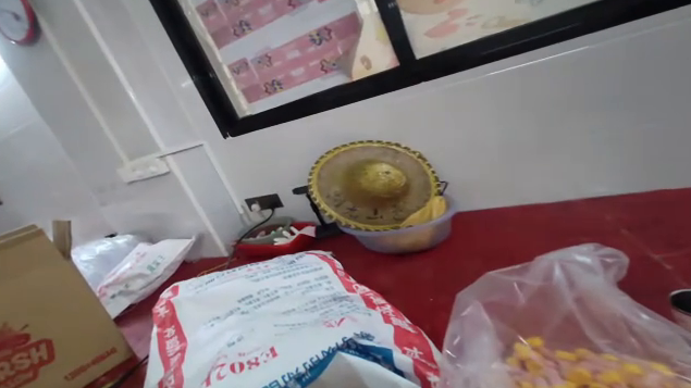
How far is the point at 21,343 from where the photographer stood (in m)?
0.654

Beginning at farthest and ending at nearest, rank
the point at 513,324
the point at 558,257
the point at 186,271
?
the point at 186,271 → the point at 513,324 → the point at 558,257

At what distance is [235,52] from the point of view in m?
1.202

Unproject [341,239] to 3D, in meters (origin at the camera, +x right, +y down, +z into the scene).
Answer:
(-0.028, 0.213, 1.261)

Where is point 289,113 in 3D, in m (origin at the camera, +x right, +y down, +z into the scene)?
(-0.221, -0.420, 1.296)

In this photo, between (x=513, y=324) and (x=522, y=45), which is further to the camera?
(x=522, y=45)

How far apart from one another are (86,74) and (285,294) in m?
1.275

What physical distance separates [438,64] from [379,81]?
175mm

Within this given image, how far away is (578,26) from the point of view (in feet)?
3.408

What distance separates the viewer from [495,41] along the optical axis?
3.531 ft

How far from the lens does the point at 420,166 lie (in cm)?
122.7

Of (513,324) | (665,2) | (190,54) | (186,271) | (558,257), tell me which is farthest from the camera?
(186,271)

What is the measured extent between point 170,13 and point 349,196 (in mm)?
1153

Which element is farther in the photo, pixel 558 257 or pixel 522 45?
pixel 522 45

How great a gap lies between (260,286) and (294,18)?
1138mm

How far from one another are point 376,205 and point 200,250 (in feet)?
2.808

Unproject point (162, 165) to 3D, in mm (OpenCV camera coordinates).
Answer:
(-716, -146, 1198)

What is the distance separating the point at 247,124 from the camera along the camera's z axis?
1.357m

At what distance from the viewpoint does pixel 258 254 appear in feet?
4.087

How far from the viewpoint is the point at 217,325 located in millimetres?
762

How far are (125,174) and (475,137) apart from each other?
4.433 ft

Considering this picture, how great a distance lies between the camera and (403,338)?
663mm

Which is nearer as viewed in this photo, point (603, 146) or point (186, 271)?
point (603, 146)
